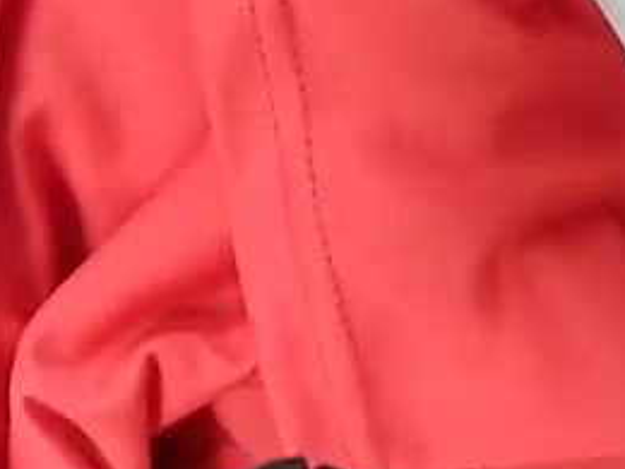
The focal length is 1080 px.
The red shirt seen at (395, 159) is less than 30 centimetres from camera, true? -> Yes.
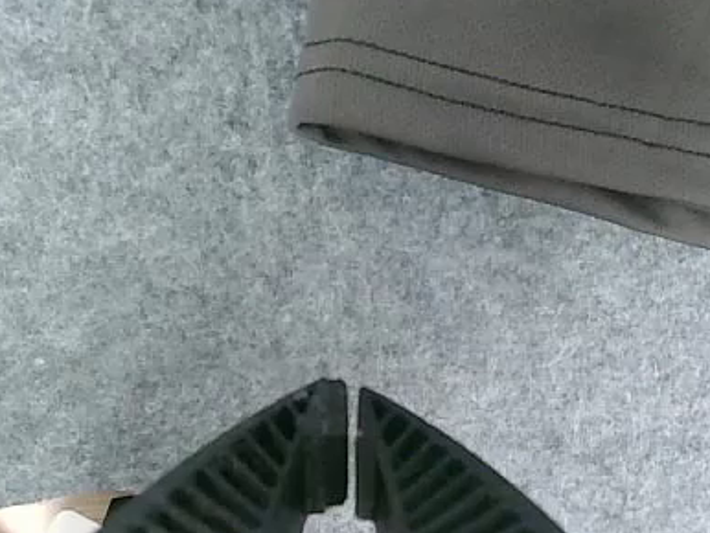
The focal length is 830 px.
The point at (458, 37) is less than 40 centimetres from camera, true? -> Yes.
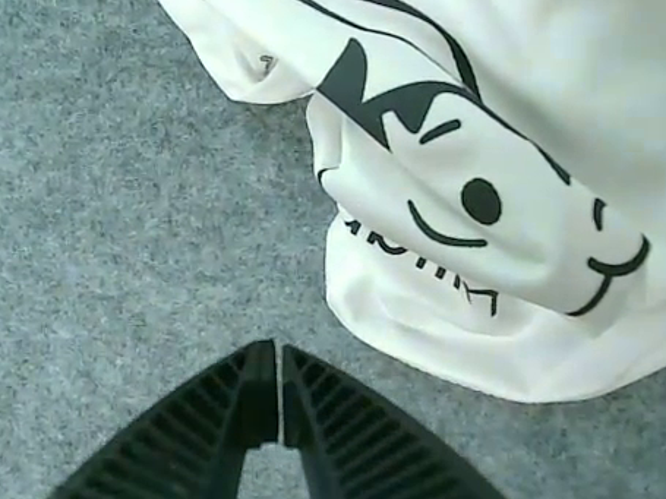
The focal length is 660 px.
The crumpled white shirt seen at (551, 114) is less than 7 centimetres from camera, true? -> No.
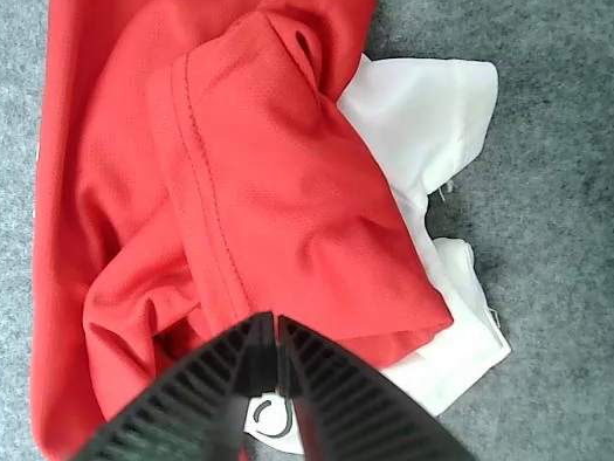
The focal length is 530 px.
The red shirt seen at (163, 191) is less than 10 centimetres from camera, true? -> No.
